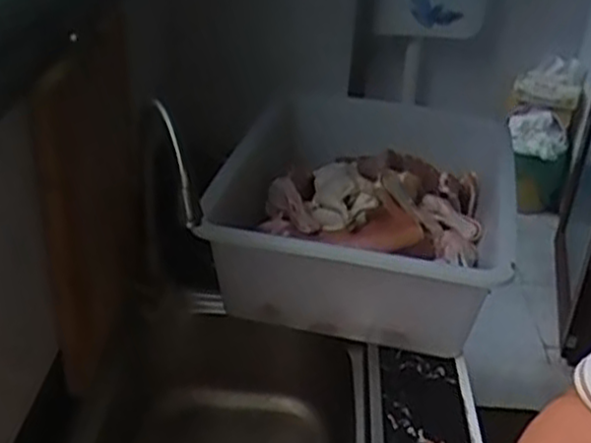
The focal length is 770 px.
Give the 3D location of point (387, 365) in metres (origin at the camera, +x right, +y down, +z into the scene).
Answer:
(0.102, 0.161, 0.865)

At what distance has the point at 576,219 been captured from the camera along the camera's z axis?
159.5cm

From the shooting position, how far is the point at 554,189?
172.4 centimetres

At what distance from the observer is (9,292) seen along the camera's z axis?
2.397 ft

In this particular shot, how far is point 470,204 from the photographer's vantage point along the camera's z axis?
3.286 feet

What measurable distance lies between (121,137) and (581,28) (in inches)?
45.92

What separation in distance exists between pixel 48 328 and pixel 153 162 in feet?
0.743

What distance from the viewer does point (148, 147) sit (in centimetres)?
71.6

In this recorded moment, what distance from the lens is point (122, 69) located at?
58.0cm

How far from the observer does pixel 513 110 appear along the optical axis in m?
1.583

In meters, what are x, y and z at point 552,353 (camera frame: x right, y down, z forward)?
(0.526, 0.272, 1.608)

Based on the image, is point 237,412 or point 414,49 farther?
point 414,49

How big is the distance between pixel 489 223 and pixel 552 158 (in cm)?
84.3

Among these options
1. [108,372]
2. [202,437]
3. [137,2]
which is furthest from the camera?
[202,437]

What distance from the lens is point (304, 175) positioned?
3.131 feet

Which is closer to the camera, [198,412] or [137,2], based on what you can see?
[137,2]

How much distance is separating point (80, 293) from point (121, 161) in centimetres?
20.9

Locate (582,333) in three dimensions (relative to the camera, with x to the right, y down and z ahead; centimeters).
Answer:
(53.8, 21.0, 147.4)

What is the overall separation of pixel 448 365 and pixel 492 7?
818 millimetres

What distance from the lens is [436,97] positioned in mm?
1538

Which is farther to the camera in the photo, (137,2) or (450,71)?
(450,71)

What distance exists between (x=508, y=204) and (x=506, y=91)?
0.755m

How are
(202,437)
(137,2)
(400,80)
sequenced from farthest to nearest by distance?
(400,80), (202,437), (137,2)
